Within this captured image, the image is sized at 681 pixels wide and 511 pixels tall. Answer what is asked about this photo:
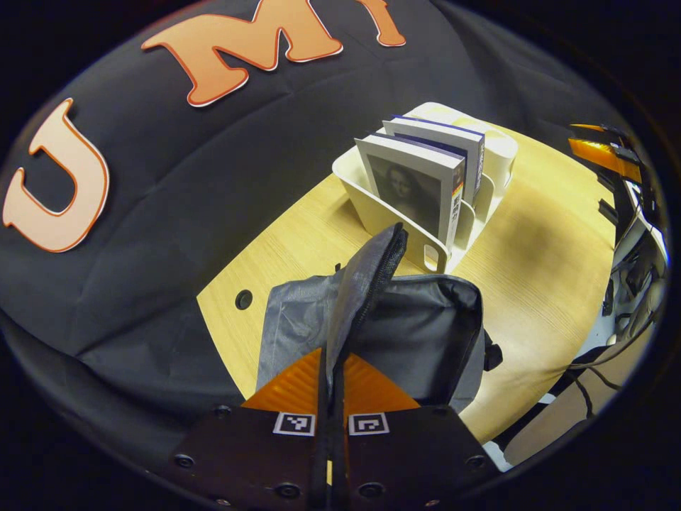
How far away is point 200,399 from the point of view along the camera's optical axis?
47.9cm

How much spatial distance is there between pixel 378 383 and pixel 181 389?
809 millimetres

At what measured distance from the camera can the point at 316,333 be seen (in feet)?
1.263

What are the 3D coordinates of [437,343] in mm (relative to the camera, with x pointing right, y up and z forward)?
(165, -166, 329)

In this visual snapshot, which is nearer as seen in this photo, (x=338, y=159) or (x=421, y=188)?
(x=421, y=188)

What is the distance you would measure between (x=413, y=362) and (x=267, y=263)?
43.3 centimetres

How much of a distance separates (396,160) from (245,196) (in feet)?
1.213

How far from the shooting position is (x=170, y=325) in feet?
1.794

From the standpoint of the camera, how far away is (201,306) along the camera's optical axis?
570mm

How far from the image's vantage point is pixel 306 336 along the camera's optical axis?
1.276ft

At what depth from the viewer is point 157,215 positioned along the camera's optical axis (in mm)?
351

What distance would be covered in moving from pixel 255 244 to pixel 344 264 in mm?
282

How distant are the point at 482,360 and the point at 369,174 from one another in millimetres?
391

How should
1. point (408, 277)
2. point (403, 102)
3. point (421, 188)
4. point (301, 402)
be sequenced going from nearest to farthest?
point (301, 402), point (421, 188), point (408, 277), point (403, 102)

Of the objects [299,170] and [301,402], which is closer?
[301,402]

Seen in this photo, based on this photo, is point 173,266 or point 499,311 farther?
point 173,266

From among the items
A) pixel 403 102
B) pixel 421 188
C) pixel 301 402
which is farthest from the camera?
pixel 403 102

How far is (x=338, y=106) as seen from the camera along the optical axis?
461mm

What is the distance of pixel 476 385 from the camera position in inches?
9.39

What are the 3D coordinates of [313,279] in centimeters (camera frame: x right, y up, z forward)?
(-5.6, -5.5, 45.8)

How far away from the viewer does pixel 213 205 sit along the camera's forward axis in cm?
44.1

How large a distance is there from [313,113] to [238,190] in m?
0.277

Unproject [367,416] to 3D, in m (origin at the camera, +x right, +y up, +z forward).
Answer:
(0.012, -0.070, 0.065)
